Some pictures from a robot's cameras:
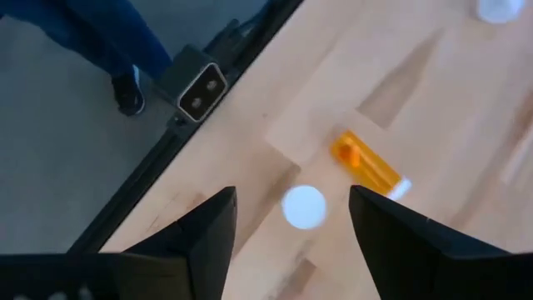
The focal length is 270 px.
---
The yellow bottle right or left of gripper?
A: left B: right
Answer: B: right
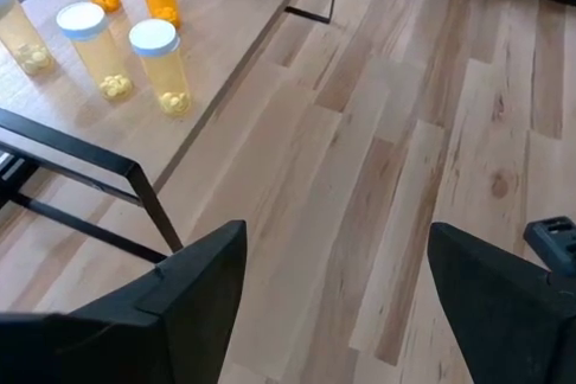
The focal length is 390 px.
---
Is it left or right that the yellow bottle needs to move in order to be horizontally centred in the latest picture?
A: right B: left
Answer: A: right
